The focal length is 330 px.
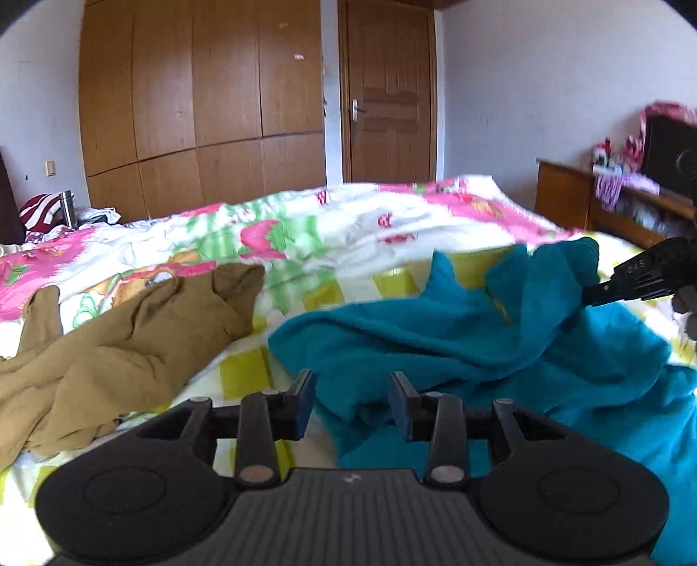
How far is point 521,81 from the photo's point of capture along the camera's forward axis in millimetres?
1628

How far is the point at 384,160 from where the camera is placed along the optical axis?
8.729 feet

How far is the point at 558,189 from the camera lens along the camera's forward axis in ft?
3.985

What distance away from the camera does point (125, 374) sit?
0.252 meters

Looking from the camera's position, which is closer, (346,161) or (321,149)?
(321,149)

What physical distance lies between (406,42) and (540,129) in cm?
147.5

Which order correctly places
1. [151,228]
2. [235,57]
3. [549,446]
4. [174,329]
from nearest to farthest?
1. [549,446]
2. [174,329]
3. [151,228]
4. [235,57]

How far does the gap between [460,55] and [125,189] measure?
2846 mm

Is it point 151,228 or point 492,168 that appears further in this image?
point 492,168

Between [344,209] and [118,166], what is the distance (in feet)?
5.992

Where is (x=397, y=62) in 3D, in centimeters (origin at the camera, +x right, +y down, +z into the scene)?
(40.3, -209.8, 222.7)

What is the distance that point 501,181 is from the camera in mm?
2147

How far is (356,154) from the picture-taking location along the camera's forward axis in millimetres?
2560

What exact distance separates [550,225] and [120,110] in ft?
7.797

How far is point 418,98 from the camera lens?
244.7 centimetres

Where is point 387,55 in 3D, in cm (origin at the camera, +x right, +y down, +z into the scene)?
(31.2, -213.4, 216.9)

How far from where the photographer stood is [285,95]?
1.718 meters

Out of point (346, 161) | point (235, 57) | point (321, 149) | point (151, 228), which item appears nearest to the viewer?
point (151, 228)

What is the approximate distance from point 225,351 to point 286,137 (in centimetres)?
191.4

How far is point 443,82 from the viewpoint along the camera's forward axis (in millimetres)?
2414

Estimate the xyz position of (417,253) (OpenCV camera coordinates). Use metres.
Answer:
(0.102, -0.078, 0.492)

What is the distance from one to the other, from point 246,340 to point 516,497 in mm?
351

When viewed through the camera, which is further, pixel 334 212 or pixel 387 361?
pixel 334 212
